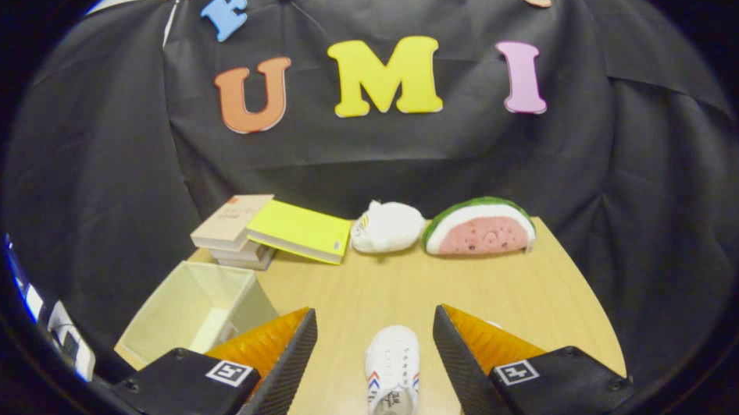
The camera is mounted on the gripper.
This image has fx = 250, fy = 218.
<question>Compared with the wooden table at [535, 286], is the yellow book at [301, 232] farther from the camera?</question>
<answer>Yes</answer>
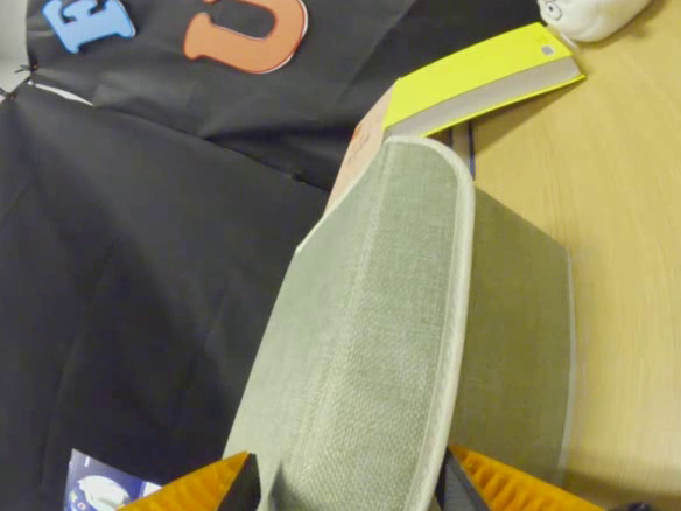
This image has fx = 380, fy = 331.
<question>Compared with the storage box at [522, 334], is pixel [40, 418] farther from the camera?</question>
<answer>Yes</answer>
